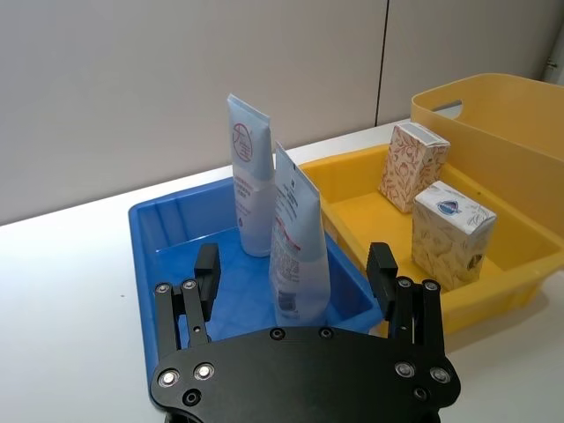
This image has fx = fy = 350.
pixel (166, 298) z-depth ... 0.15 m
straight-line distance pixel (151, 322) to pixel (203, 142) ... 0.35 m
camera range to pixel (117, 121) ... 0.49 m
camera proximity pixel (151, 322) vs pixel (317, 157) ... pixel (151, 322)
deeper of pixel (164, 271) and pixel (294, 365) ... pixel (164, 271)
